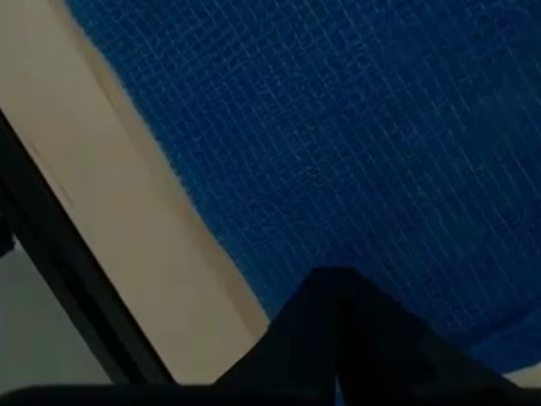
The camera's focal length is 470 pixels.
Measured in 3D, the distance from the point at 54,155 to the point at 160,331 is 56 mm.
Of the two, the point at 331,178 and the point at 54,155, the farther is the point at 54,155.
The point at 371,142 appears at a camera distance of 101 mm.
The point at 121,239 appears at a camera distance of 128 mm.
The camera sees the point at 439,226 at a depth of 101 mm.
